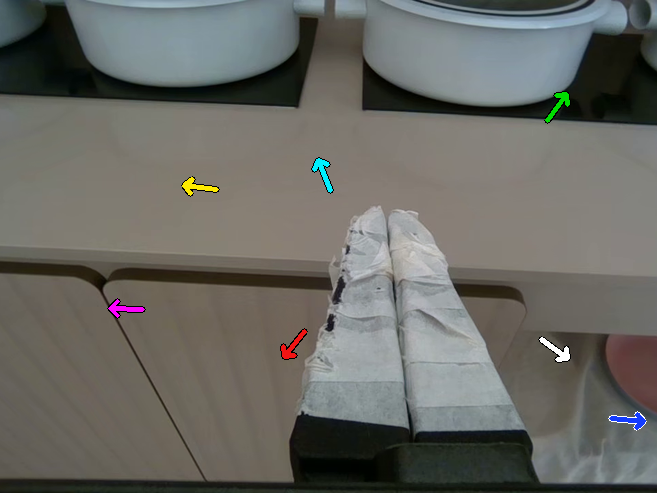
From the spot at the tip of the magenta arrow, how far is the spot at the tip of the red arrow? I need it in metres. 0.163
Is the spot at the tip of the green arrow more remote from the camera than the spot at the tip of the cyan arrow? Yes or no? yes
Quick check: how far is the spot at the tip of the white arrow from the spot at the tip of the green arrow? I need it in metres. 0.465
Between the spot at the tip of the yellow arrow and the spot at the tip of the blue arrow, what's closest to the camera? spot at the tip of the yellow arrow
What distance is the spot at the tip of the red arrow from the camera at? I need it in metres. 0.425
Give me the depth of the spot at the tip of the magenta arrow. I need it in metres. 0.406
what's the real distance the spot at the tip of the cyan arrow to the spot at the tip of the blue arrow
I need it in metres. 0.695
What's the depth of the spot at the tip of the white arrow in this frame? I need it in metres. 0.774
